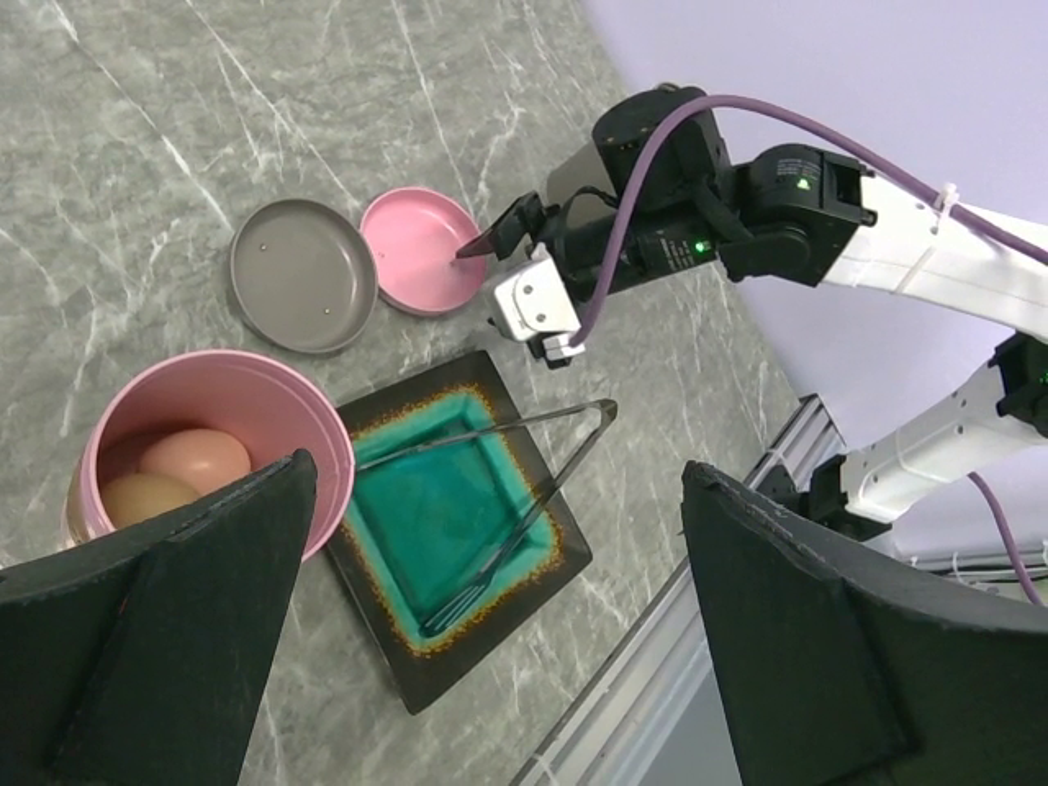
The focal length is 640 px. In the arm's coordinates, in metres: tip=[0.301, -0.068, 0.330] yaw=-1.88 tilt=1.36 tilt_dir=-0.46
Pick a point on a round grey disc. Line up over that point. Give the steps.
Round grey disc: pixel (303, 277)
Where the gripper would land: (203, 601)
Offset right in the image ≈ 0.020 m
Offset up in the image ≈ 0.239 m
Image right, in the arm's axes = (cos(yaw), sin(yaw)) = (cos(-1.88), sin(-1.88)) = (-0.304, -0.953)
Image up, in the arm's axes = (-sin(yaw), cos(yaw)) = (0.953, -0.304)
Move = offset right × image right + offset up × image up = 0.020 × (-0.304, -0.953) + 0.239 × (0.953, -0.304) = (0.222, -0.092) m
Goal = tip + move = (0.301, -0.068) + (0.222, -0.092) = (0.523, -0.160) m
Length of the move = √(0.222² + (-0.092)²) = 0.240 m
Lined up before the move (within 0.02 m)? 0.240 ≥ 0.02, so no
